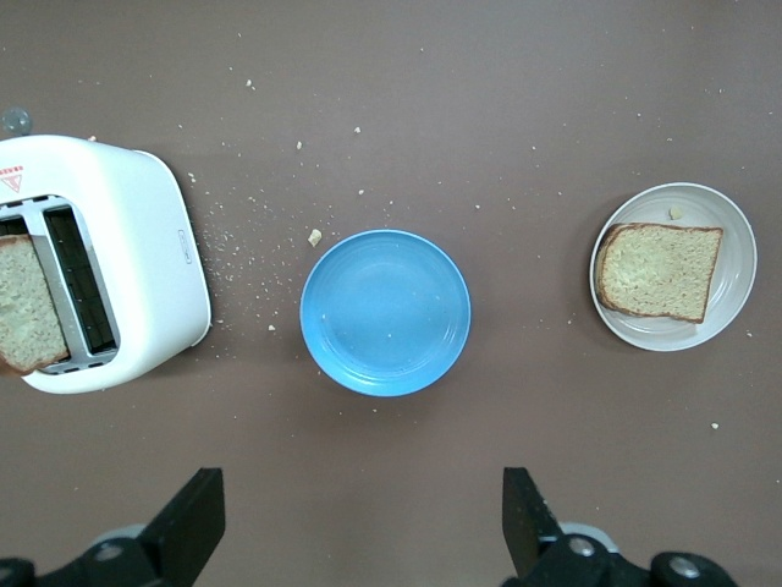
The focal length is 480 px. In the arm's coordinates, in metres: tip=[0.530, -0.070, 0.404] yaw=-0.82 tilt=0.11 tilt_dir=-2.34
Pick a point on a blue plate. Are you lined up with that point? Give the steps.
Blue plate: at (384, 299)
Going straight down, the gripper lands at: (384, 284)
Offset right in the image ≈ -0.001 m
Offset up in the image ≈ -0.018 m
Image right, in the arm's axes = (cos(yaw), sin(yaw)) = (cos(-0.82), sin(-0.82)) = (0.682, -0.731)
Image up, in the arm's axes = (-sin(yaw), cos(yaw)) = (0.731, 0.682)
Move = offset right * image right + offset up * image up = -0.001 * (0.682, -0.731) + (-0.018) * (0.731, 0.682) = (-0.014, -0.012) m
Target = tip + move = (0.530, -0.070) + (-0.014, -0.012) = (0.516, -0.082) m
Distance to move = sqrt((-0.014)^2 + (-0.012)^2) = 0.018 m
Lined up (within 0.02 m)? 0.018 < 0.02, so yes
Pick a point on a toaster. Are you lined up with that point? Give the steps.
Toaster: at (99, 207)
Going straight down, the gripper lands at: (384, 284)
Offset right in the image ≈ -0.233 m
Offset up in the image ≈ 0.095 m
Image right, in the arm's axes = (cos(yaw), sin(yaw)) = (cos(-0.82), sin(-0.82)) = (0.682, -0.731)
Image up, in the arm's axes = (-sin(yaw), cos(yaw)) = (0.731, 0.682)
Move = offset right * image right + offset up * image up = -0.233 * (0.682, -0.731) + 0.095 * (0.731, 0.682) = (-0.089, 0.235) m
Target = tip + move = (0.530, -0.070) + (-0.089, 0.235) = (0.441, 0.165) m
Distance to move = sqrt((-0.089)^2 + 0.235^2) = 0.251 m
Lined up (within 0.02 m)? 0.251 >= 0.02, so no
